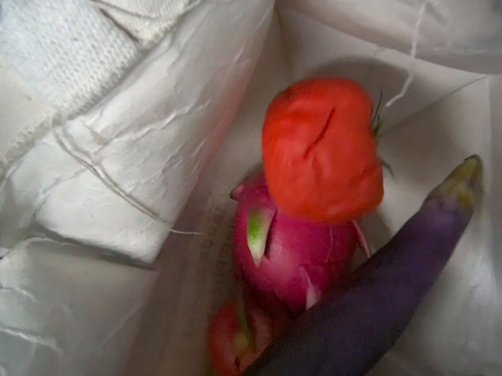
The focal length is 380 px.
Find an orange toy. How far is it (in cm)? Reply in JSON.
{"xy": [321, 162], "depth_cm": 19.3}
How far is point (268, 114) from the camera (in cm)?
21.5
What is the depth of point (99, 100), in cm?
12.8
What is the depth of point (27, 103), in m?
0.13
